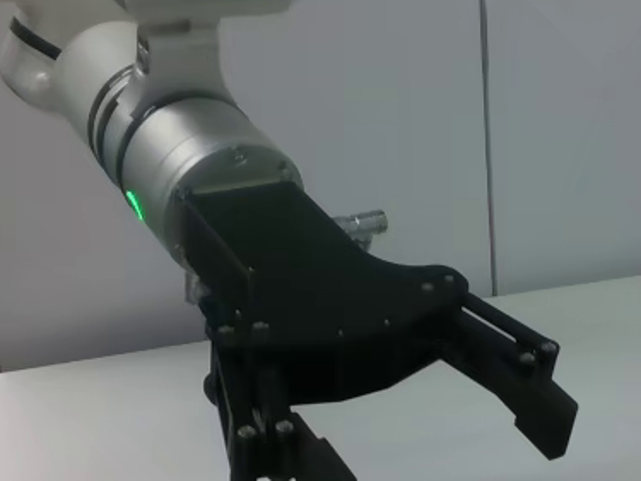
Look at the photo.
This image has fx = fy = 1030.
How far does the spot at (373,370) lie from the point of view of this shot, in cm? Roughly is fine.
It's about 32 cm away.

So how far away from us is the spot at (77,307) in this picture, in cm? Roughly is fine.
Roughly 84 cm.

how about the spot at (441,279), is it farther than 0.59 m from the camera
No.

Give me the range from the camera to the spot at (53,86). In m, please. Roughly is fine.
Approximately 0.46 m.

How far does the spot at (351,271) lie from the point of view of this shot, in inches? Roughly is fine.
About 13 in from the camera.

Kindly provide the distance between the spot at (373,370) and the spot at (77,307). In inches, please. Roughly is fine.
That's roughly 22 in.

